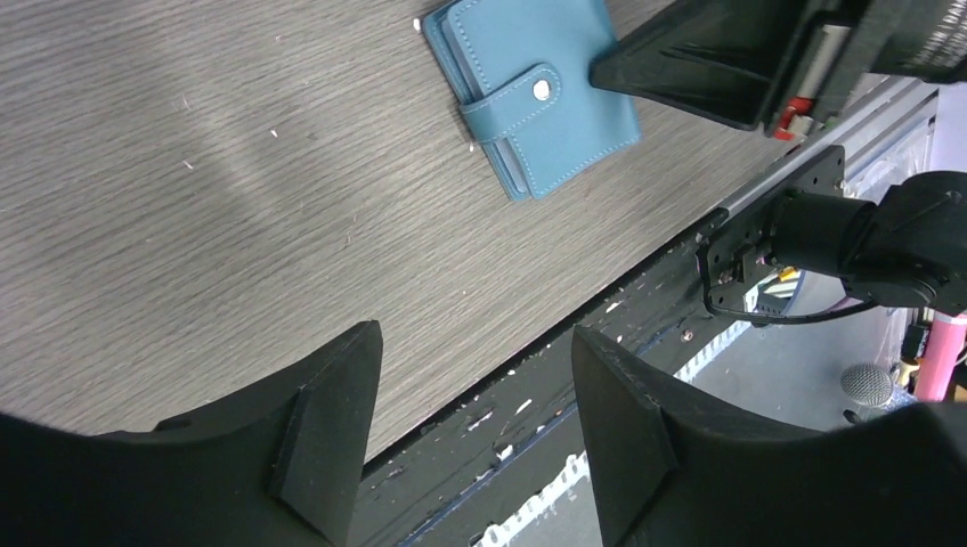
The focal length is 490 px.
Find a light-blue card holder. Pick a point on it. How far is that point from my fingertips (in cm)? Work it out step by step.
Where the fingertips would meet: at (472, 335), depth ≈ 14.9 cm
Light-blue card holder: at (514, 48), depth ≈ 22.5 cm
Ahead = object depth - fingertip depth = 22.5 - 14.9 = 7.6 cm
Right of the fingertips ≈ 1.8 cm
Down from the fingertips ≈ -12.2 cm
Distance = sqrt(ahead^2 + right^2 + down^2) = sqrt(7.6^2 + 1.8^2 + (-12.2)^2) = 14.5 cm
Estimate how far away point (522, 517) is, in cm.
35.1
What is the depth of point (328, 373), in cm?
10.4
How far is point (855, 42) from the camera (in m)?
0.18
